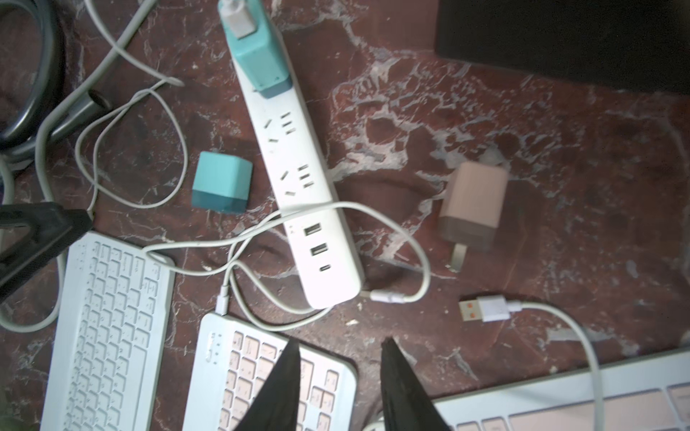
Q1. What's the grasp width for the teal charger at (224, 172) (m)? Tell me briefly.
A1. About 0.045 metres across.

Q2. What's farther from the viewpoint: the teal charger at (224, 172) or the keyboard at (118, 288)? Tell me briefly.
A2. The more distant is the keyboard.

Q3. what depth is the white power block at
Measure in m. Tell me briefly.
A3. Depth: 0.172 metres.

